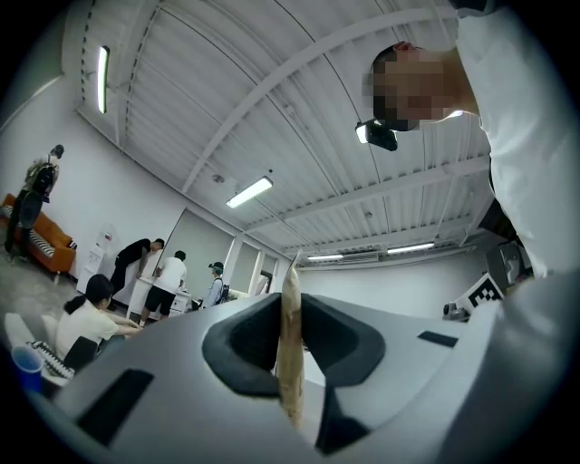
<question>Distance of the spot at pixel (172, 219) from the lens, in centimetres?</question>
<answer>248.2 centimetres</answer>
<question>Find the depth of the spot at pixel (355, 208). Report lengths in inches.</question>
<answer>95.4 inches</answer>
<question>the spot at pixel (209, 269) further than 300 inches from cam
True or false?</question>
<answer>False</answer>
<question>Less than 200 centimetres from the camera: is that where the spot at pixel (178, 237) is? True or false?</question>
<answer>False</answer>
